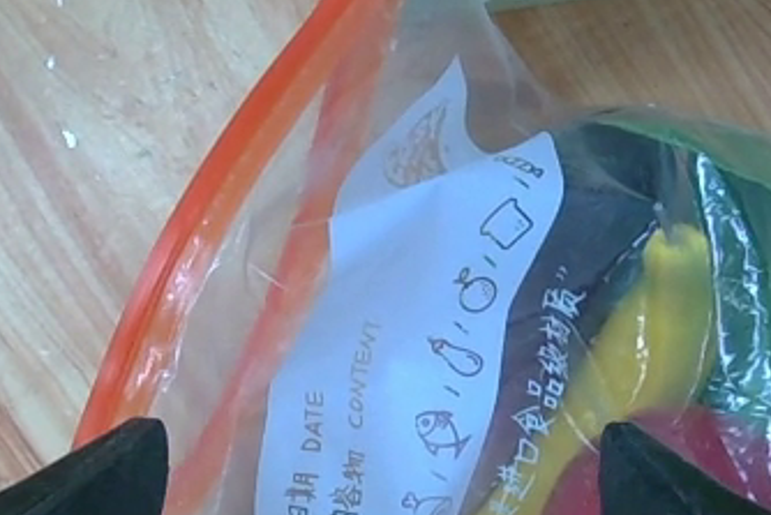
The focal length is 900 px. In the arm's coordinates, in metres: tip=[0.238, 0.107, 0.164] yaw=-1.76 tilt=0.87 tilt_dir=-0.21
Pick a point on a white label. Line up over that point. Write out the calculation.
White label: at (382, 402)
Going straight down, the gripper lands at: (382, 416)
Offset right in the image ≈ -0.001 m
Offset up in the image ≈ 0.003 m
Image right, in the arm's axes = (cos(yaw), sin(yaw)) = (cos(-1.76), sin(-1.76)) = (-0.188, -0.982)
Image up, in the arm's axes = (-sin(yaw), cos(yaw)) = (0.982, -0.188)
Move = offset right · image right + offset up · image up = -0.001 · (-0.188, -0.982) + 0.003 · (0.982, -0.188) = (0.003, 0.000) m
Target = tip + move = (0.238, 0.107) + (0.003, 0.000) = (0.241, 0.107) m
Length of the move = √(0.003² + 0.000²) = 0.003 m
Lined up before the move (within 0.02 m)? 0.003 < 0.02, so yes
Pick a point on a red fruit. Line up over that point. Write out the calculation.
Red fruit: at (735, 449)
Going straight down, the gripper lands at: (382, 416)
Offset right in the image ≈ 0.082 m
Offset up in the image ≈ -0.008 m
Image right, in the arm's axes = (cos(yaw), sin(yaw)) = (cos(-1.76), sin(-1.76)) = (-0.188, -0.982)
Image up, in the arm's axes = (-sin(yaw), cos(yaw)) = (0.982, -0.188)
Move = offset right · image right + offset up · image up = 0.082 · (-0.188, -0.982) + (-0.008) · (0.982, -0.188) = (-0.023, -0.079) m
Target = tip + move = (0.238, 0.107) + (-0.023, -0.079) = (0.215, 0.028) m
Length of the move = √((-0.023)² + (-0.079)²) = 0.082 m
Lined up before the move (within 0.02 m)? 0.082 ≥ 0.02, so no
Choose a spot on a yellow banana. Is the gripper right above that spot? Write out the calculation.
Yellow banana: at (652, 354)
Going straight down, the gripper lands at: (382, 416)
Offset right in the image ≈ 0.063 m
Offset up in the image ≈ 0.014 m
Image right, in the arm's axes = (cos(yaw), sin(yaw)) = (cos(-1.76), sin(-1.76)) = (-0.188, -0.982)
Image up, in the arm's axes = (-sin(yaw), cos(yaw)) = (0.982, -0.188)
Move = offset right · image right + offset up · image up = 0.063 · (-0.188, -0.982) + 0.014 · (0.982, -0.188) = (0.002, -0.064) m
Target = tip + move = (0.238, 0.107) + (0.002, -0.064) = (0.240, 0.043) m
Length of the move = √(0.002² + (-0.064)²) = 0.064 m
Lined up (within 0.02 m)? 0.064 ≥ 0.02, so no
